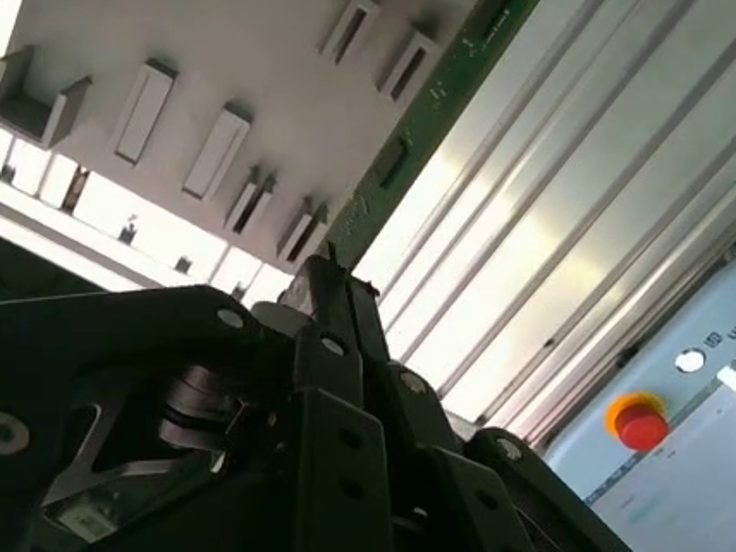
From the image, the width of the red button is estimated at 1.2 inches.
